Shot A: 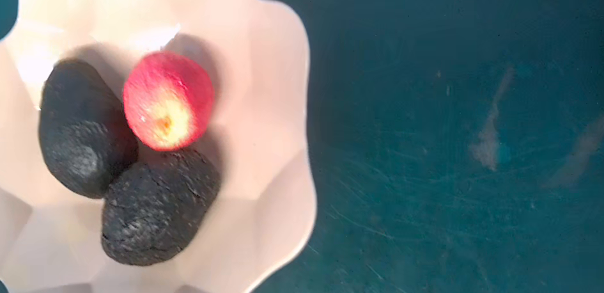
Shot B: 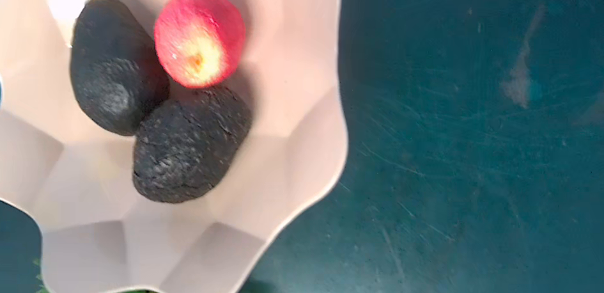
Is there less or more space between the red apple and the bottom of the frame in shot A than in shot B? less
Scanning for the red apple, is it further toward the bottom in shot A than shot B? yes
